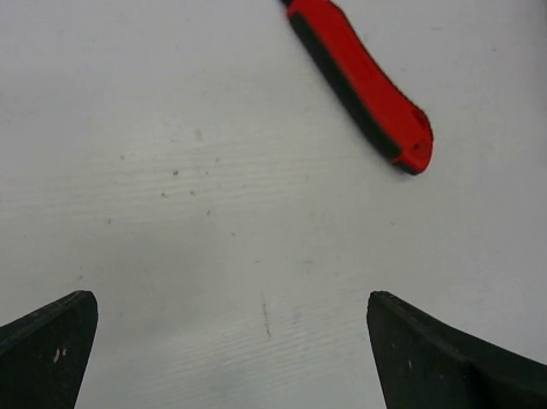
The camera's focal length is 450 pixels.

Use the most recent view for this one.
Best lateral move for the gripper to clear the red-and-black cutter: left.
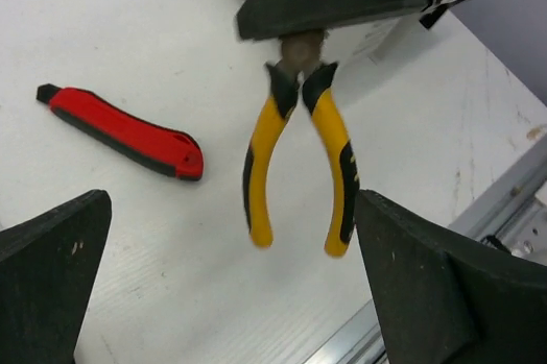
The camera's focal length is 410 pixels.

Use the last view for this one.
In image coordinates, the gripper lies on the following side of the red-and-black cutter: right.
